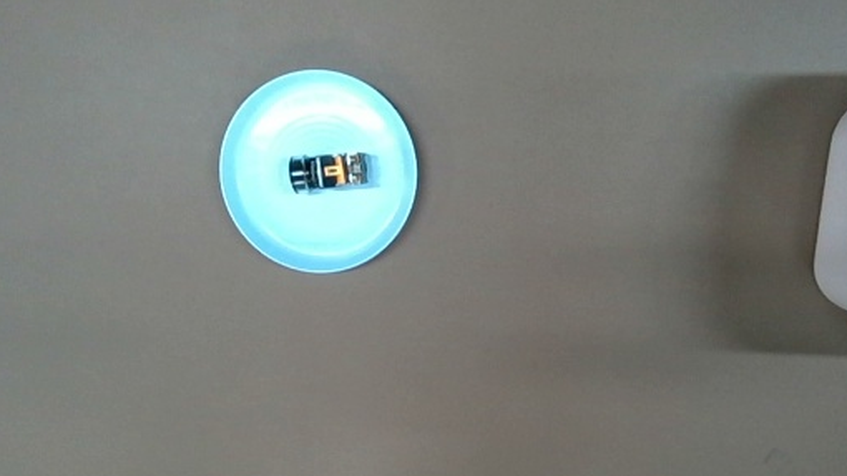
range to the light blue plate near [311, 113] = 599 millimetres
breadth of the light blue plate near [311, 113] = 184 millimetres
